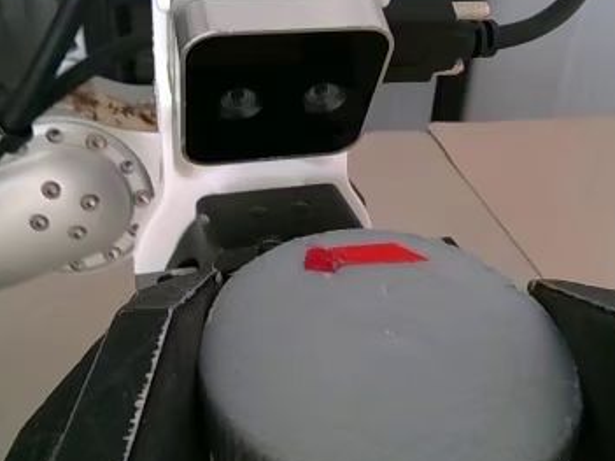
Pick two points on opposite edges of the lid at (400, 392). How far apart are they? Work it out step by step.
Actual size ≈ 4.3 cm
Opposite edges: (205, 392), (579, 392)
Apparent size = 579 - 205 = 374 px
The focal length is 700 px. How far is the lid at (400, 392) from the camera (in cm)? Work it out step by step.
Distance = focal length × actual size / apparent size = 700 × 4.3 / 374 = 8.0 cm
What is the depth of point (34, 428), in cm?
6.5
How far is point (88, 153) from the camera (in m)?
0.225
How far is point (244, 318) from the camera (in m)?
0.088
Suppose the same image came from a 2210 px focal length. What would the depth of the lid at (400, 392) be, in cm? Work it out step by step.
Distance = focal length × actual size / apparent size = 2210 × 4.3 / 374 = 25.4 cm
